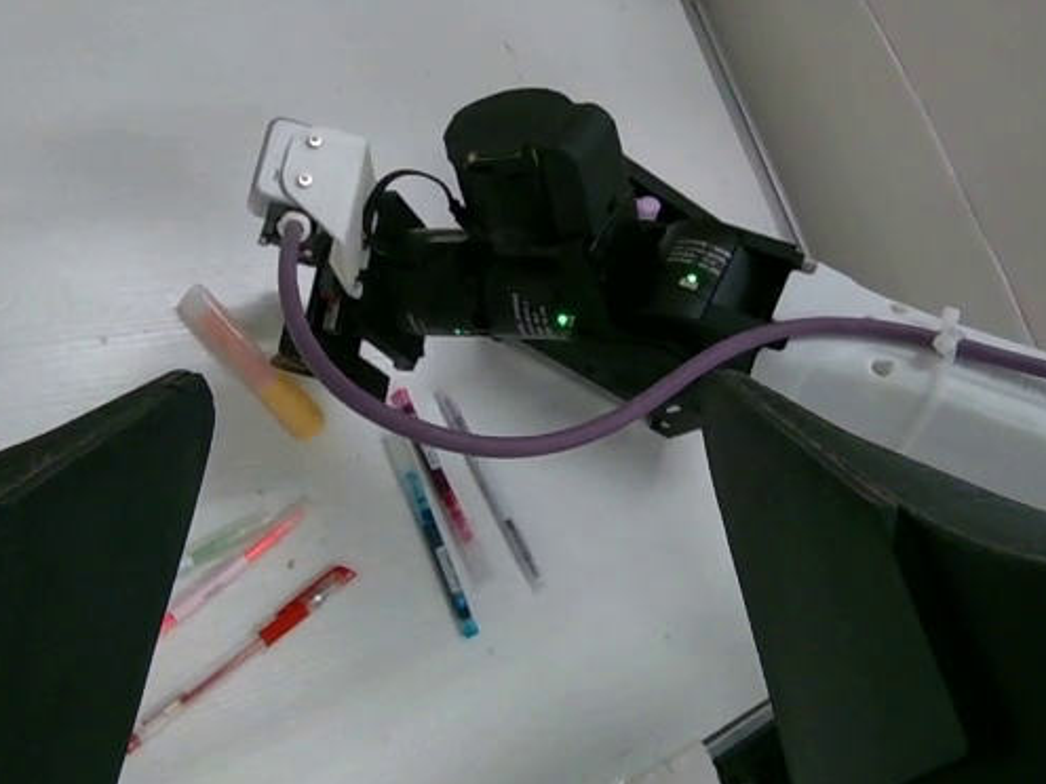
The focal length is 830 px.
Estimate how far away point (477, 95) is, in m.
0.702
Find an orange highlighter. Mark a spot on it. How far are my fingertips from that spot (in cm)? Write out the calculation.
Where the fingertips would meet: at (454, 386), depth ≈ 14.9 cm
Orange highlighter: at (201, 310), depth ≈ 51.8 cm
Ahead = object depth − fingertip depth = 51.8 − 14.9 = 36.9 cm
Right of the fingertips ≈ -17.4 cm
Down from the fingertips ≈ -0.7 cm
Total distance = √(ahead² + right² + down²) = √(36.9² + (-17.4)² + (-0.7)²) = 40.8 cm
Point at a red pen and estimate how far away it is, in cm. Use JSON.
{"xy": [292, 616], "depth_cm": 47.3}
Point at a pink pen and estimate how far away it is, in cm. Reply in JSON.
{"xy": [285, 521], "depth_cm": 49.6}
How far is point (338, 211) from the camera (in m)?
0.353
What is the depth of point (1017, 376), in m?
0.314
